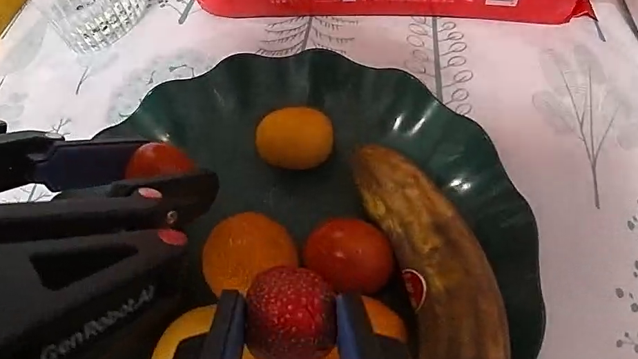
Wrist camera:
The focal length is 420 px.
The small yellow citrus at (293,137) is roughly 3.8 centimetres across.
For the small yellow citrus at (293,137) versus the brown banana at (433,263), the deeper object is the small yellow citrus.
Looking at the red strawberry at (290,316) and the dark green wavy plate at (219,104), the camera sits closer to the red strawberry.
